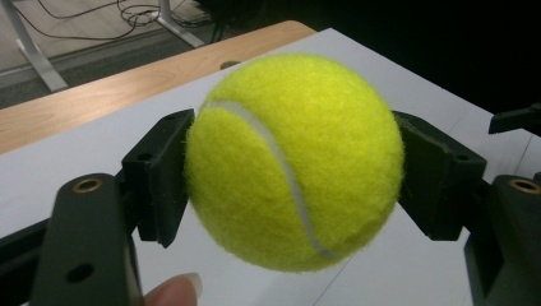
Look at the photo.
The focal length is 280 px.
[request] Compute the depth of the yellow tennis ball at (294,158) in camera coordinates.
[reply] 7.0 centimeters
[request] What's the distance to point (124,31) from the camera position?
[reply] 172.4 centimeters
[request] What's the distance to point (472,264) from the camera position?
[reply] 7.2 centimeters
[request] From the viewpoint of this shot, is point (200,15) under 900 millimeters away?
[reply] no
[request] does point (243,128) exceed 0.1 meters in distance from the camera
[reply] no
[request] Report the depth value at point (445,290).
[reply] 24.4 centimeters
